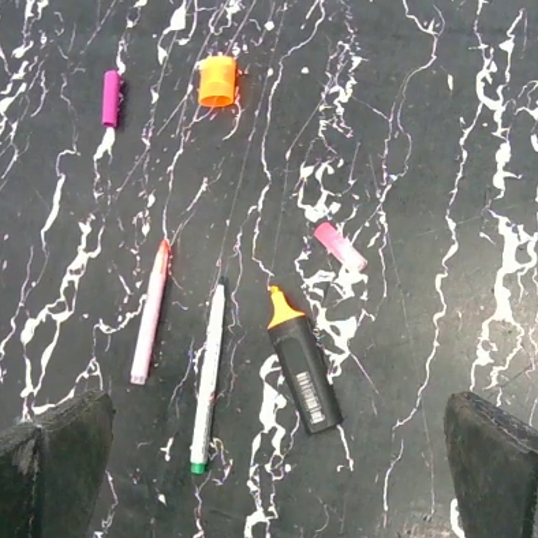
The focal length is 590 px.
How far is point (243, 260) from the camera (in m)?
0.415
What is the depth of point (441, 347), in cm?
36.1
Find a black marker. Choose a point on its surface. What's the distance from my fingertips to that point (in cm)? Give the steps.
Where the fingertips would meet: at (275, 404), depth ≈ 14.9 cm
Black marker: at (302, 361), depth ≈ 37.8 cm
Ahead = object depth - fingertip depth = 37.8 - 14.9 = 22.9 cm
Right of the fingertips ≈ 0.5 cm
Down from the fingertips ≈ 0.0 cm
Distance = √(ahead² + right² + down²) = √(22.9² + 0.5² + 0.0²) = 22.9 cm
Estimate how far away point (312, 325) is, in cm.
39.2
